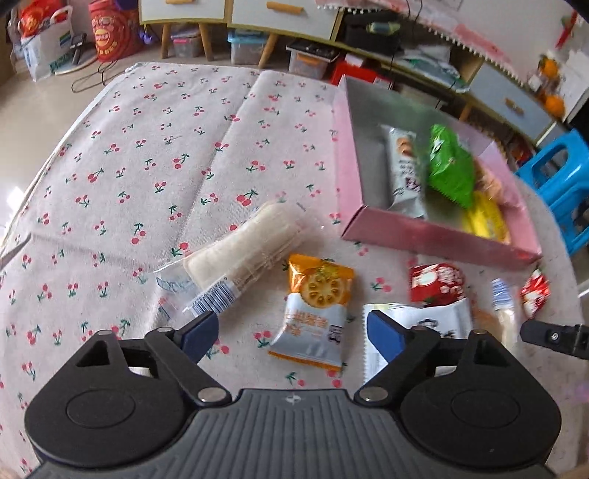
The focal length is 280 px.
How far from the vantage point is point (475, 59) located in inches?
26.52

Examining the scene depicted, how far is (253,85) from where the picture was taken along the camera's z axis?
30.3 centimetres

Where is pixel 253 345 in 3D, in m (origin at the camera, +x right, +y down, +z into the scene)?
(-0.025, 0.063, 0.173)

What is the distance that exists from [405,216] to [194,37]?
3.750ft

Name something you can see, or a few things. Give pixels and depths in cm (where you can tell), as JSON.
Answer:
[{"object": "clear wafer pack", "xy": [247, 254]}, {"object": "orange cracker pack", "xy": [316, 310], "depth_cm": 17.6}, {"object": "white biscuit pack", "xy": [402, 173], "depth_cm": 23.2}, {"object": "pink box", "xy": [434, 236], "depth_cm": 20.5}]

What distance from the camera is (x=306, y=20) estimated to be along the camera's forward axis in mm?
695

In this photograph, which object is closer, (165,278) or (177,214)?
(165,278)

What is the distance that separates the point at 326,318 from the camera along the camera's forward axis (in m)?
0.176

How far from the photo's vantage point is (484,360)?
2.94 inches

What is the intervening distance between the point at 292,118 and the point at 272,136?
0.041 metres

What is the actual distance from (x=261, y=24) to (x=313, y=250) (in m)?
0.963

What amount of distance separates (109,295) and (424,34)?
3.852 feet

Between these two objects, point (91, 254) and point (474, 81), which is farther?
point (474, 81)

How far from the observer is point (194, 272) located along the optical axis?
0.172 m

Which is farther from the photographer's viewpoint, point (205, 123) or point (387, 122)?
point (387, 122)

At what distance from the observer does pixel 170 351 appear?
7.8 cm

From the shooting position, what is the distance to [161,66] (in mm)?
302

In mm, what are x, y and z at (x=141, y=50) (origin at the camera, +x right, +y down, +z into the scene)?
(-709, -938, 881)
